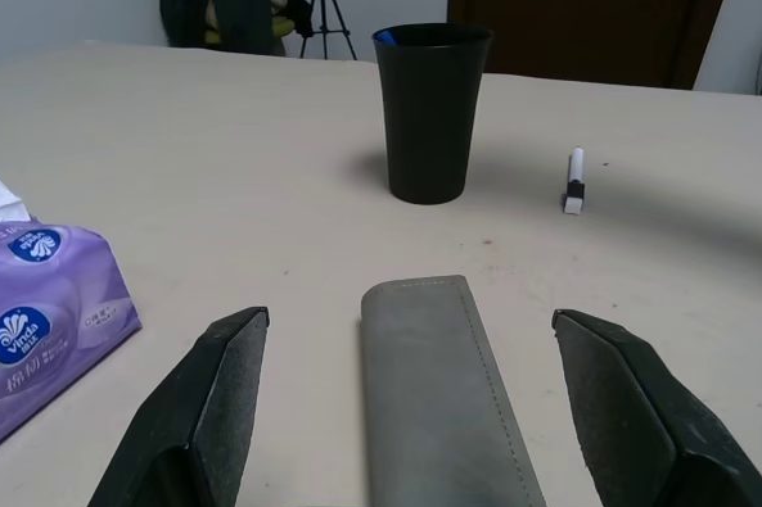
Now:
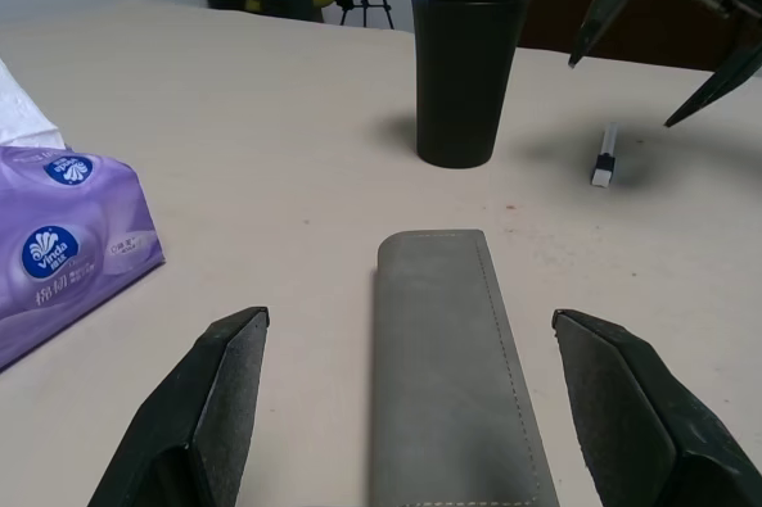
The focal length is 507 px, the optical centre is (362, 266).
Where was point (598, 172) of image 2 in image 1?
[569, 200]
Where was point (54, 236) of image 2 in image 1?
[24, 318]
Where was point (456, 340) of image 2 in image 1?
[449, 399]
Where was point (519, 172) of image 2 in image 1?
[493, 205]
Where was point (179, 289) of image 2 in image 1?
[158, 356]
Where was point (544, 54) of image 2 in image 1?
[507, 78]
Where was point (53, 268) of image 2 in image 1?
[24, 352]
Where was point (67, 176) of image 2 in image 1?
[34, 252]
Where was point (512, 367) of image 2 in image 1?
[507, 424]
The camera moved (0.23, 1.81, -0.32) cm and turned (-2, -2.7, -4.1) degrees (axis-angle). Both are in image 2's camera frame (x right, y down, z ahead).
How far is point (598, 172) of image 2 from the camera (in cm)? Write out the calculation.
Same point in image 1: (569, 200)
Lens distortion: small
Without the rotation = (569, 200) rotated by (2, 2.7, 4.1) degrees = (603, 197)
Disparity in y = 197 - 172 = 25 px
Pixels from centre = 197 - 266 = -69 px
Depth = (focal length * move down - pixels from centre * move ahead) / disparity = (507 * 1.81 - (-69) * (-0.32)) / 25 = (917.67 - 22.08) / 25 = 895.59 / 25 = 35.8 cm
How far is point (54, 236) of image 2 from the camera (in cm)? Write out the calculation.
Same point in image 1: (24, 318)
Lens distortion: small
Without the rotation = (24, 318) rotated by (2, 2.7, 4.1) degrees = (56, 276)
Disparity in y = 276 - 236 = 40 px
Pixels from centre = 276 - 266 = 10 px
Depth = (focal length * move down - pixels from centre * move ahead) / disparity = (507 * 1.81 - 10 * (-0.32)) / 40 = (917.67 - (-3.2)) / 40 = 920.87 / 40 = 23.0 cm
